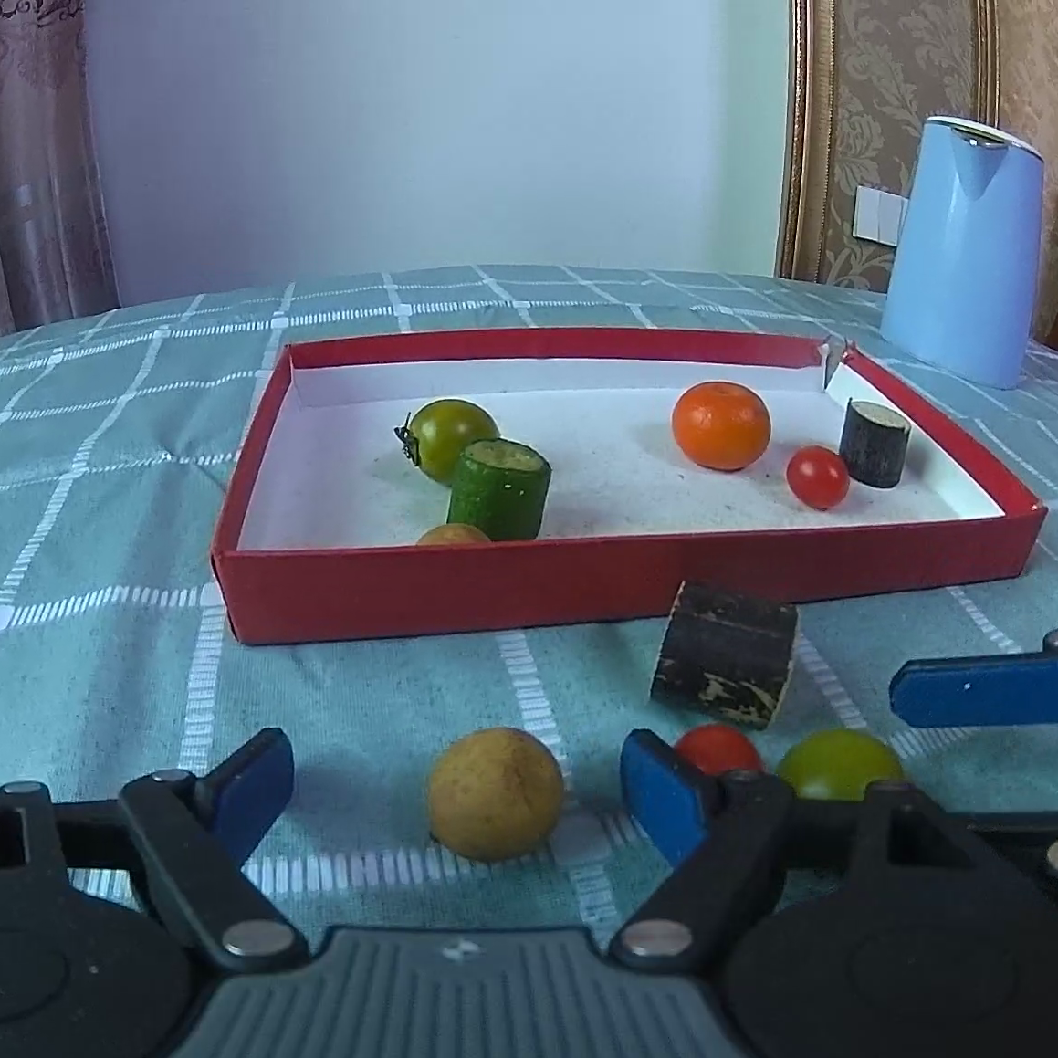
Numbering the items starting from the image's left edge, which gets number 1, the yellowish fruit at (x=496, y=789) or the blue kettle?
A: the yellowish fruit B: the blue kettle
Answer:
A
Turned upside down by a half turn, would the image show the red tray at (x=323, y=512) in its right half?
A: no B: yes
Answer:
B
Moving the blue kettle and the yellowish fruit at (x=496, y=789) only sideways so that one eclipses the other as seen from the camera, which does the eclipsing, the blue kettle or the yellowish fruit at (x=496, y=789)?
A: the yellowish fruit B: the blue kettle
Answer:
A
Would turning the camera to the right make the blue kettle drift toward the edge of the frame?
A: no B: yes
Answer:
A
If this photo were flipped vertically, top to bottom, would the yellowish fruit at (x=496, y=789) be on the left or right side of the red tomato at (x=815, y=471)?
A: left B: right
Answer:
A
Reading the picture downward from its upper edge, which comes last, the red tomato at (x=815, y=471) or the blue kettle?
A: the blue kettle B: the red tomato
Answer:
B
